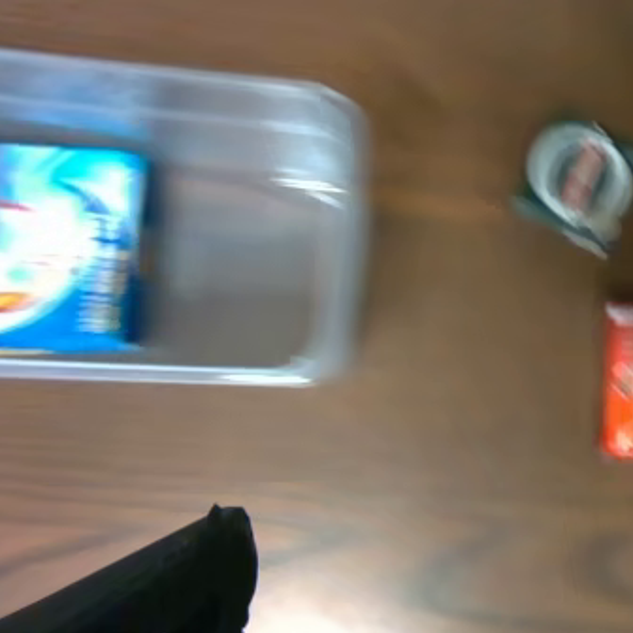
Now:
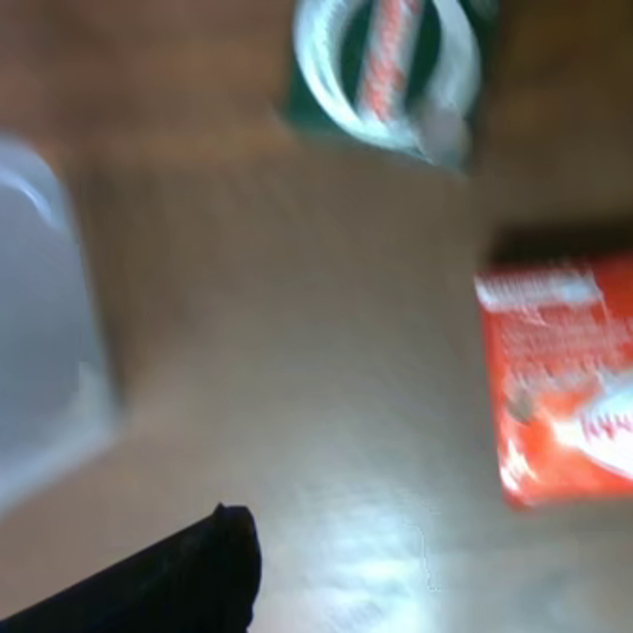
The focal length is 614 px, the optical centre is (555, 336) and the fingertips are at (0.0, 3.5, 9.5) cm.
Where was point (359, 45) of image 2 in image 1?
[567, 170]
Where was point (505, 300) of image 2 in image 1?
[626, 319]
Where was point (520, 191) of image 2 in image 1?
[630, 269]
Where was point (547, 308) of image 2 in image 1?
out of view
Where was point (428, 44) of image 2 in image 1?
[606, 176]
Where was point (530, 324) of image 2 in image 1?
out of view
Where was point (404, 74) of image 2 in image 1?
[591, 189]
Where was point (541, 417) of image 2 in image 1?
out of view
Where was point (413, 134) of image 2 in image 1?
[588, 220]
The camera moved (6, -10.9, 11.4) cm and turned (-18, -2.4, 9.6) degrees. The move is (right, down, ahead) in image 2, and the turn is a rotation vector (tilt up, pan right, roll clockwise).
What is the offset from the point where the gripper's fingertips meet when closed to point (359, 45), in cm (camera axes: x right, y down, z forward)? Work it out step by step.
In image 1: (567, 170)
Lens distortion: small
Without the rotation = (567, 170) rotated by (18, 2.4, -9.6) degrees = (547, -66)
Disparity in x = 547 - 359 = 188 px
Pixels from centre = 547 - 555 = -8 px
Depth = (focal length * move right - pixels from centre * move ahead) / disparity = (614 * 6 - (-8) * 11.4) / 188 = (3684 - (-91.2)) / 188 = 3775.2 / 188 = 20.1 cm
Right of the camera = (x - centre x) * depth / focal length = (359 - 555) * 20.1 / 614 = -6.4 cm
Down from the camera = (y - centre y) * depth / focal length = (45 - 336) * 20.1 / 614 = -9.5 cm
From the fingertips = (right, down, depth) - fingertips = (-6.4, -9.5, 20.1) - (0.0, 3.5, 9.5) = (-6.4, -13.0, 10.6) cm
Between the fingers? no
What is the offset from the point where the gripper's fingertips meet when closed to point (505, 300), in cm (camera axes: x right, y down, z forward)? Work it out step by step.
In image 1: (626, 319)
Lens distortion: small
Without the rotation = (626, 319) rotated by (18, 2.4, -9.6) degrees = (637, 103)
Disparity in y = 103 - 300 = -197 px
Pixels from centre = 103 - 336 = -233 px
Depth = (focal length * move down - pixels from centre * move ahead) / disparity = (614 * (-10.9) - (-233) * 11.4) / (-197) = (-6692.6 - (-2656.2)) / (-197) = -4036.4 / (-197) = 20.5 cm
Right of the camera = (x - centre x) * depth / focal length = (505 - 555) * 20.5 / 614 = -1.7 cm
Down from the camera = (y - centre y) * depth / focal length = (300 - 336) * 20.5 / 614 = -1.2 cm
From the fingertips = (right, down, depth) - fingertips = (-1.7, -1.2, 20.5) - (0.0, 3.5, 9.5) = (-1.7, -4.7, 11.0) cm
Between the fingers? no
